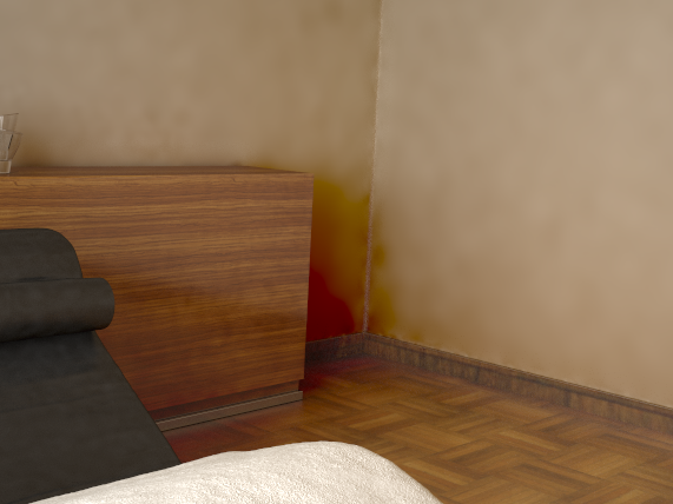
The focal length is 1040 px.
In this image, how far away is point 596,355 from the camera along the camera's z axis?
13.6 ft

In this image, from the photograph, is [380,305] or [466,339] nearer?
[466,339]

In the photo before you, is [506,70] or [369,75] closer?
[506,70]

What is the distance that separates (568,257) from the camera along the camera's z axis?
420 cm

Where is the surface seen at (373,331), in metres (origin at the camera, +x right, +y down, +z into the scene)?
(0.18, 0.37, 5.03)

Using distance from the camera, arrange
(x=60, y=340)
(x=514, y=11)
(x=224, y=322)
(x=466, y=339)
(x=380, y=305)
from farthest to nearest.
(x=380, y=305), (x=466, y=339), (x=514, y=11), (x=224, y=322), (x=60, y=340)

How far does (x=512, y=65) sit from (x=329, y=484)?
2.83m

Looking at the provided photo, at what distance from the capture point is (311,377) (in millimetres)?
4577

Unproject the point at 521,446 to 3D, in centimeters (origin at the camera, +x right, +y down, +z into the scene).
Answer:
(65, 68, 373)

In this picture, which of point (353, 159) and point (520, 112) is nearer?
point (520, 112)

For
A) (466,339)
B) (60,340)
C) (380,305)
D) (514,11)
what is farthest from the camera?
(380,305)

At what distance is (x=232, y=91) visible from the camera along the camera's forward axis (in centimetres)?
432

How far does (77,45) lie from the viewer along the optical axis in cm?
381

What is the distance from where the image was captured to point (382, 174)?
492 cm

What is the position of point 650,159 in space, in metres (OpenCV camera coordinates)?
(1.20, -0.35, 3.90)

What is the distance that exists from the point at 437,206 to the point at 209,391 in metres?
1.40

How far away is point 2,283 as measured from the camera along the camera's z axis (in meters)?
2.52

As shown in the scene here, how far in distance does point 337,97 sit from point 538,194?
41.7 inches

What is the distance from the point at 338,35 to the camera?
15.4ft

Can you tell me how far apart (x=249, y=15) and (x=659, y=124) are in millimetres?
1737

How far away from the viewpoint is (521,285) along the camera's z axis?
14.4 ft

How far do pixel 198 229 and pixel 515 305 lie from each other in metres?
1.44

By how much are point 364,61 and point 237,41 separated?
0.76 metres
